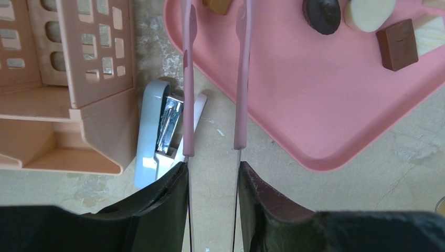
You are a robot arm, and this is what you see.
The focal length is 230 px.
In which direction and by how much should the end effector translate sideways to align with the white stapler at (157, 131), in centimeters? left: 5.0
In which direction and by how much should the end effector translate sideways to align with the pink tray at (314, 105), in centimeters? right: 9.2
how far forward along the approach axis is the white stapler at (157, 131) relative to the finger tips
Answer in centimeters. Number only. 4.6
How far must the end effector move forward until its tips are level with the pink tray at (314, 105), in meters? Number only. 0.077
